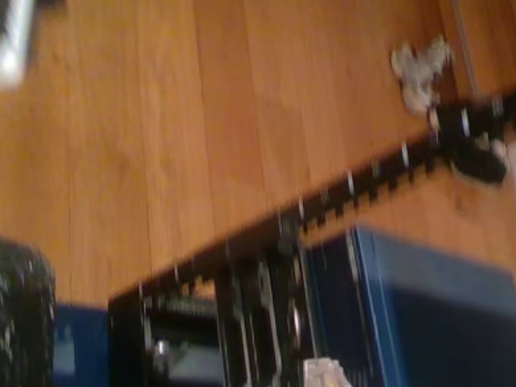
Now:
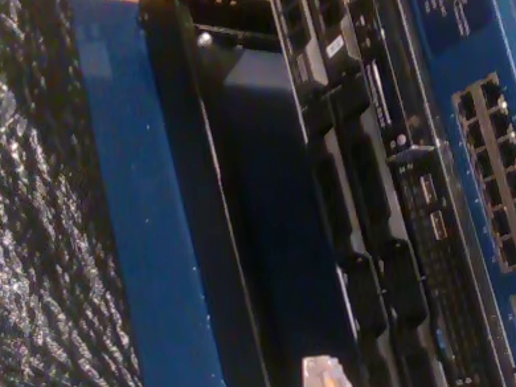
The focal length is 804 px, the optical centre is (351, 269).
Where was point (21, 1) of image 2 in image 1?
[15, 325]
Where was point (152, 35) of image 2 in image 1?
[114, 337]
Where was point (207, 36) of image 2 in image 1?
[162, 344]
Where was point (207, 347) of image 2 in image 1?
out of view
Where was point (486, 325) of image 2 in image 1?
out of view
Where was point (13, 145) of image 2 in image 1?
out of view
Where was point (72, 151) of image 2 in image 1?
out of view
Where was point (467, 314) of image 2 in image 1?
out of view
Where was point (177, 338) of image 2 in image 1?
out of view
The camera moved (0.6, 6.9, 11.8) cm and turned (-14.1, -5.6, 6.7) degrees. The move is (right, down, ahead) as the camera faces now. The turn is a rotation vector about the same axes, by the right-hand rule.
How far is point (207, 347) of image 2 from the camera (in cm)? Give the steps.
Same point in image 1: out of view, so can't triangulate
Depth by eye ~ 52.3 cm
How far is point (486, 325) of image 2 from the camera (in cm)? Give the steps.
Same point in image 1: out of view, so can't triangulate
Depth by eye ~ 36.7 cm
